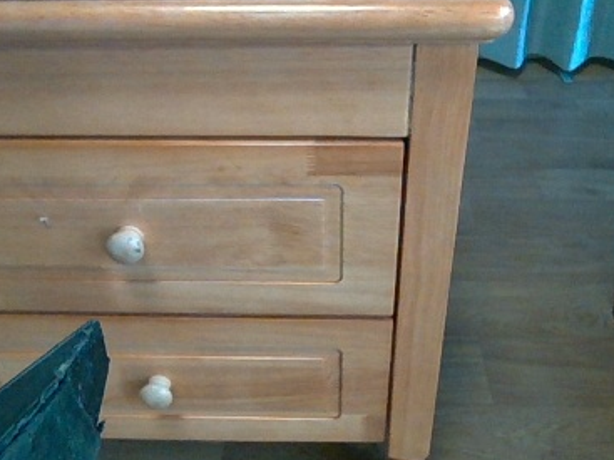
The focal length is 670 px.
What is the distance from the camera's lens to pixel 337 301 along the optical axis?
1.609 feet

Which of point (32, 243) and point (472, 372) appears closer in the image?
point (32, 243)

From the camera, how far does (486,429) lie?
719 mm

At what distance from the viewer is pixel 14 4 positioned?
1.190 feet

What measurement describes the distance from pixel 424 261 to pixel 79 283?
0.249m

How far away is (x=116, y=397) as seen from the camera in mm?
560

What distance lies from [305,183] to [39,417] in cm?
36.0

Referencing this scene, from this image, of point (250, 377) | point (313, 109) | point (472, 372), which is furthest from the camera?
point (472, 372)

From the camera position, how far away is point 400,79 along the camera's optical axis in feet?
1.268

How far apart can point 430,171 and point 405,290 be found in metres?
0.100

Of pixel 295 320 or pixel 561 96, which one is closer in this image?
pixel 295 320

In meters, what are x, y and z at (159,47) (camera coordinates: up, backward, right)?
(0.105, -0.378, -0.085)

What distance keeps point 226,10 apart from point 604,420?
2.006 ft

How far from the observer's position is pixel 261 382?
1.787 feet

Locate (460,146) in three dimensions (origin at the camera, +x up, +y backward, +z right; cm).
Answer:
(5.3, -41.4, 9.7)

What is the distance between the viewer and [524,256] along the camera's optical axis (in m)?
0.972

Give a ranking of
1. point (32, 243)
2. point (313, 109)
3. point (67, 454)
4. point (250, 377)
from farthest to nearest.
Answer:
point (250, 377) > point (32, 243) > point (313, 109) > point (67, 454)

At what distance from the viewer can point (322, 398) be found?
0.557 metres

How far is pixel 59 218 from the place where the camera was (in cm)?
45.5

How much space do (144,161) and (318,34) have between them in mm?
142

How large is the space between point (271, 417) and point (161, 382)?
10.0 cm

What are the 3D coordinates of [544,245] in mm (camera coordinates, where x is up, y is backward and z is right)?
(-22, -995, 356)

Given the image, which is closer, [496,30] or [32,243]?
[496,30]
